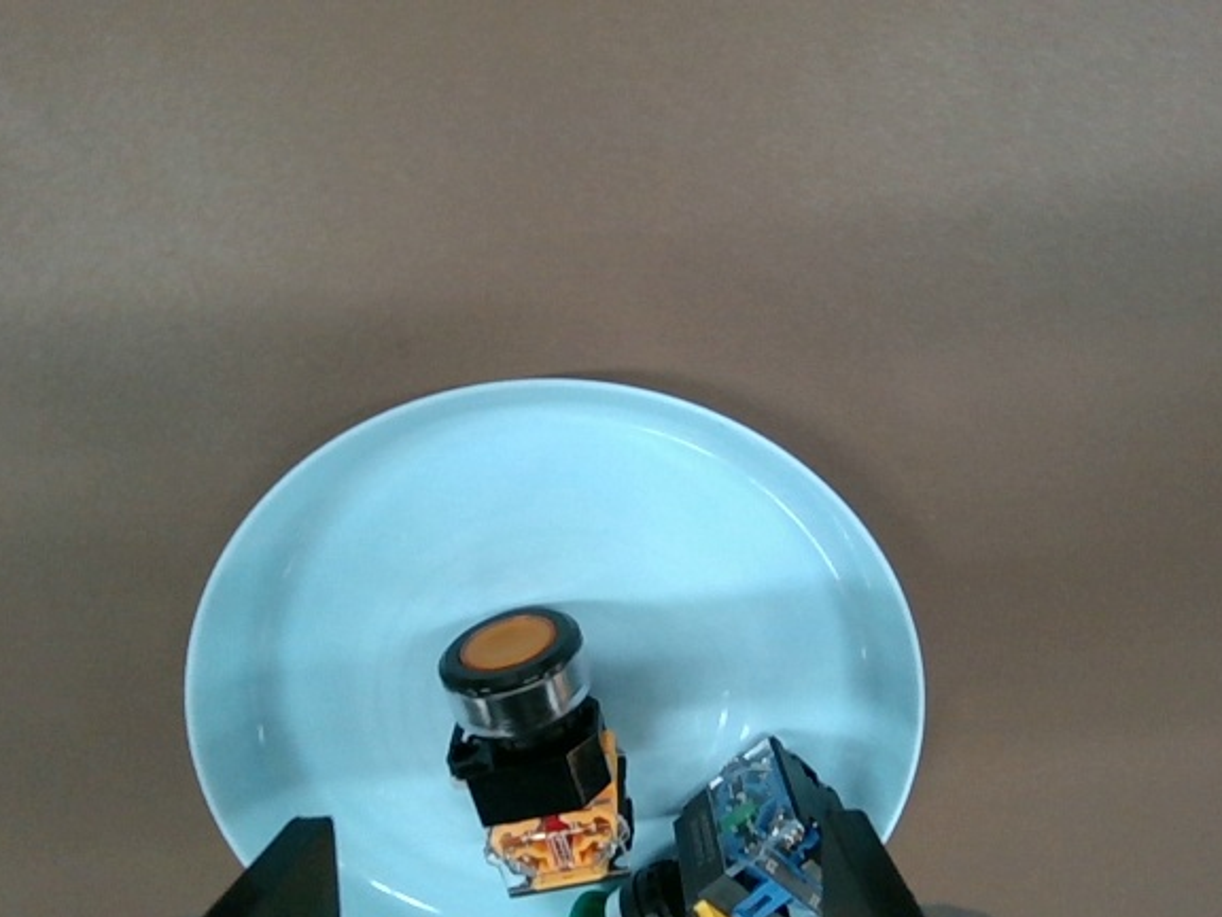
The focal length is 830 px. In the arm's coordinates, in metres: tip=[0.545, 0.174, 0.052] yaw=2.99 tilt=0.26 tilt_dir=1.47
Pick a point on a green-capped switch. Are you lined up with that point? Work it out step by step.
Green-capped switch: pixel (707, 892)
Where the gripper would land: (591, 718)
Gap right in the image ≈ 0.028 m
Gap up in the image ≈ -0.043 m
Image right, in the arm's axes = (cos(yaw), sin(yaw)) = (cos(2.99), sin(2.99)) = (-0.989, 0.151)
Image up, in the arm's axes = (-sin(yaw), cos(yaw)) = (-0.151, -0.989)
Move = gap right × image right + gap up × image up = 0.028 × (-0.989, 0.151) + (-0.043) × (-0.151, -0.989) = (-0.021, 0.047) m
Goal = tip + move = (0.545, 0.174) + (-0.021, 0.047) = (0.524, 0.221) m
Distance to move = √((-0.021)² + 0.047²) = 0.051 m
Lined up (within 0.02 m)? 0.051 ≥ 0.02, so no
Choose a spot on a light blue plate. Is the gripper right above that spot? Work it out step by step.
Light blue plate: pixel (374, 552)
Where the gripper would land: (591, 718)
Gap right in the image ≈ -0.054 m
Gap up in the image ≈ 0.037 m
Image right, in the arm's axes = (cos(yaw), sin(yaw)) = (cos(2.99), sin(2.99)) = (-0.989, 0.151)
Image up, in the arm's axes = (-sin(yaw), cos(yaw)) = (-0.151, -0.989)
Move = gap right × image right + gap up × image up = -0.054 × (-0.989, 0.151) + 0.037 × (-0.151, -0.989) = (0.048, -0.045) m
Goal = tip + move = (0.545, 0.174) + (0.048, -0.045) = (0.593, 0.129) m
Distance to move = √(0.048² + (-0.045)²) = 0.066 m
Lined up (within 0.02 m)? 0.066 ≥ 0.02, so no
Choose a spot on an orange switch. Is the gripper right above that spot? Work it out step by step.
Orange switch: pixel (527, 744)
Where the gripper would land: (591, 718)
Gap right in the image ≈ -0.015 m
Gap up in the image ≈ -0.001 m
Image right, in the arm's axes = (cos(yaw), sin(yaw)) = (cos(2.99), sin(2.99)) = (-0.989, 0.151)
Image up, in the arm's axes = (-sin(yaw), cos(yaw)) = (-0.151, -0.989)
Move = gap right × image right + gap up × image up = -0.015 × (-0.989, 0.151) + (-0.001) × (-0.151, -0.989) = (0.015, -0.001) m
Goal = tip + move = (0.545, 0.174) + (0.015, -0.001) = (0.560, 0.173) m
Distance to move = √(0.015² + (-0.001)²) = 0.015 m
Lined up (within 0.02 m)? 0.015 < 0.02, so yes
